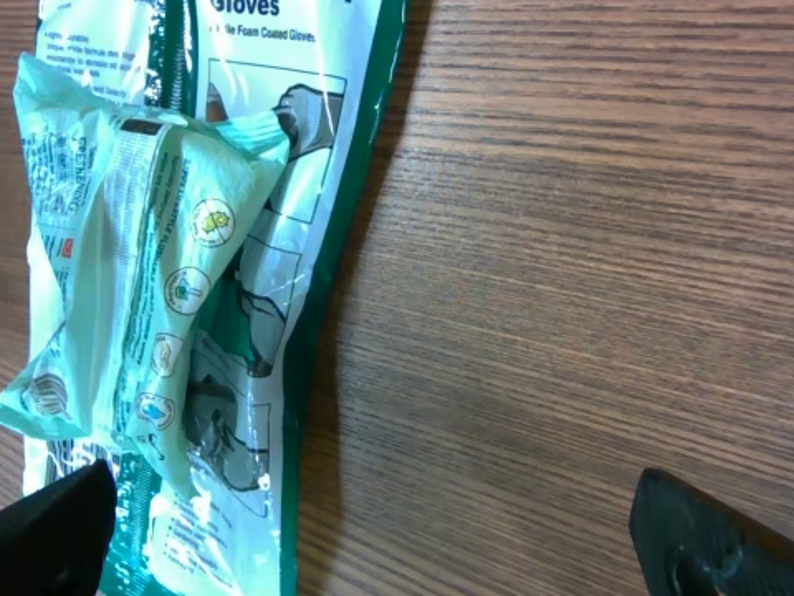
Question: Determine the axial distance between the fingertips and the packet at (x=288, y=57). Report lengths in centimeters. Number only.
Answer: 8.4

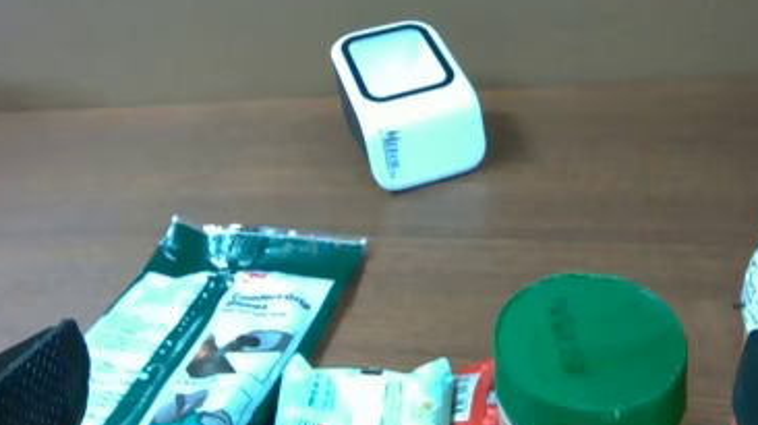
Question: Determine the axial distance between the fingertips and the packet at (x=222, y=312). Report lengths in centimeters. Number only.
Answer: 22.4

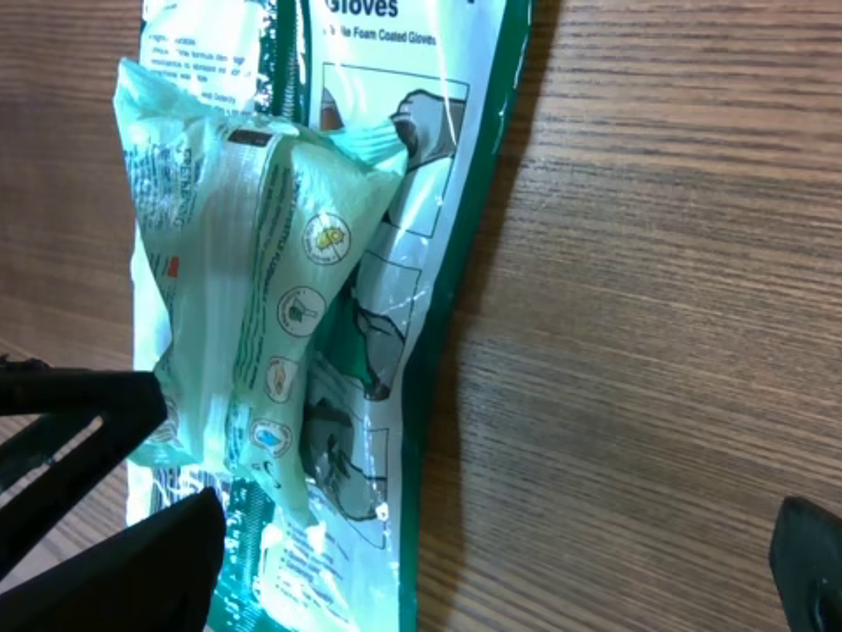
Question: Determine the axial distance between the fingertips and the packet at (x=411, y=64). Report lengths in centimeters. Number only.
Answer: 8.3

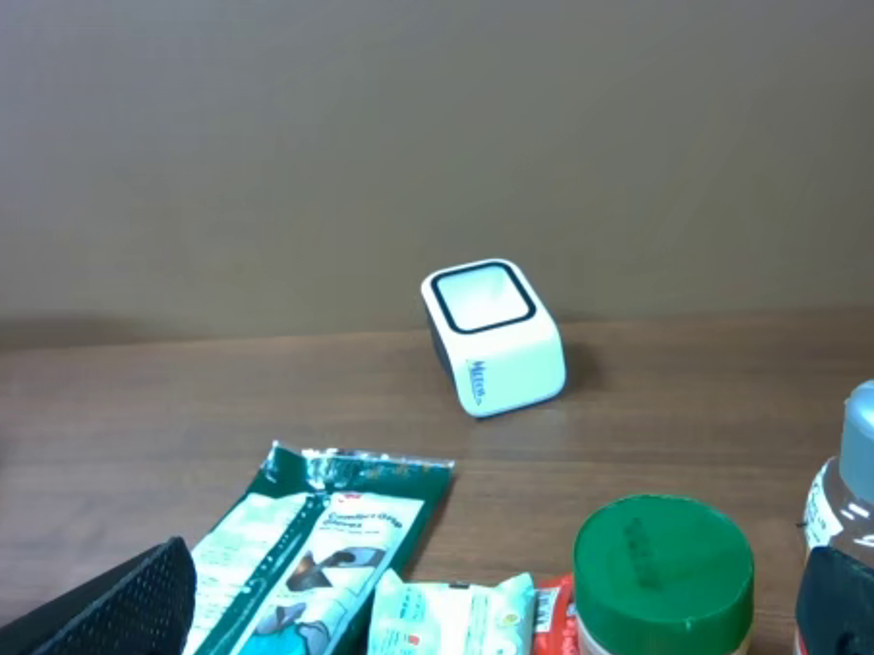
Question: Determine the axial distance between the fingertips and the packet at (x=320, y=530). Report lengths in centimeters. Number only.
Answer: 22.4

